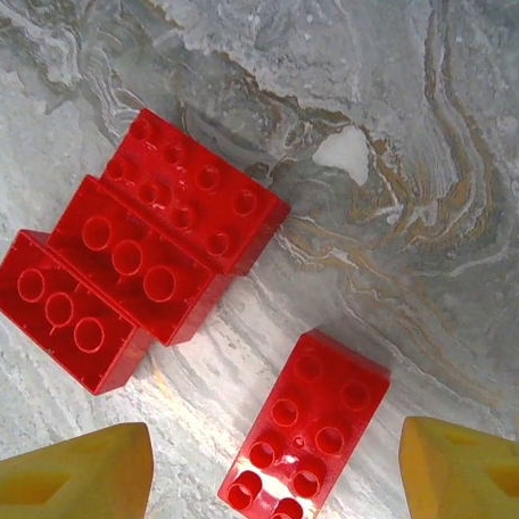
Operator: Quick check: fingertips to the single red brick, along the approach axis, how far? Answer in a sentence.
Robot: The axial distance from the jaws to the single red brick is 3.6 centimetres.
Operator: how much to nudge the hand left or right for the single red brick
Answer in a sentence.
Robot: To line the gripper up with the single red brick, it needs to move 1.0 centimetres to the right.
